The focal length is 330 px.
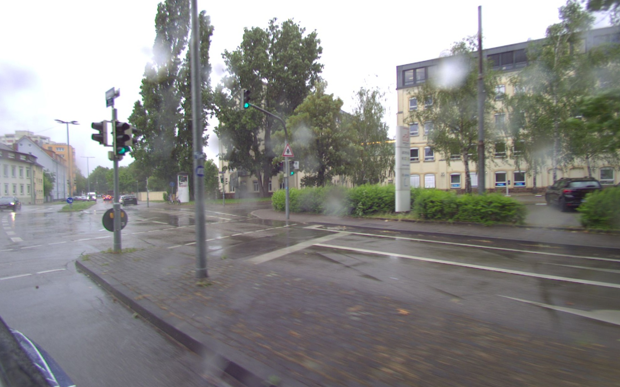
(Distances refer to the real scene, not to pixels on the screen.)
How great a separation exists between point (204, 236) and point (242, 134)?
3747 centimetres

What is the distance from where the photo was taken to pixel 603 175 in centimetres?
3991

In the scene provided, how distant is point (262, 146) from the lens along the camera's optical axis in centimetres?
6164

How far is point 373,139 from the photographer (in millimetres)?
38027

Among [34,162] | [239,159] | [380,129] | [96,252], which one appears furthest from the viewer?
[34,162]

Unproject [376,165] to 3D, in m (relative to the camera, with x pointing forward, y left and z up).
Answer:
(38.25, -7.55, 3.18)

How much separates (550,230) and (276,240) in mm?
8740

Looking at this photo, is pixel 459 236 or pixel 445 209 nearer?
pixel 459 236

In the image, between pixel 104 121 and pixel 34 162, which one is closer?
pixel 104 121

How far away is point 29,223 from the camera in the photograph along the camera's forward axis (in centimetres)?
1894

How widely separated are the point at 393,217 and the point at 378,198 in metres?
1.47

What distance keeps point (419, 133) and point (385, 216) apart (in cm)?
3664

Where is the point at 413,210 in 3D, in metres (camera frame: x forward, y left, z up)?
(14.66, -4.53, -0.74)

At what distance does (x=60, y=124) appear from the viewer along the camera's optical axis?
106 ft

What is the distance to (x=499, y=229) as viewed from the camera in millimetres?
11795

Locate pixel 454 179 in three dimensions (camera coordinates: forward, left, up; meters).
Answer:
(47.11, -20.27, 1.87)

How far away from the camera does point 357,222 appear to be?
1491cm

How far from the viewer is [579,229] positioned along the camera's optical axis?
34.0 ft

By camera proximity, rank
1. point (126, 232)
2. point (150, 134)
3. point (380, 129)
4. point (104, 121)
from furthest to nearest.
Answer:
1. point (150, 134)
2. point (380, 129)
3. point (126, 232)
4. point (104, 121)

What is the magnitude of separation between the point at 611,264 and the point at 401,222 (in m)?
6.67

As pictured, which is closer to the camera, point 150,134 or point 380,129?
point 380,129

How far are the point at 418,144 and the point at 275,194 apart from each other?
31671 mm

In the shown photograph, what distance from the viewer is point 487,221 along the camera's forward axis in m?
12.4
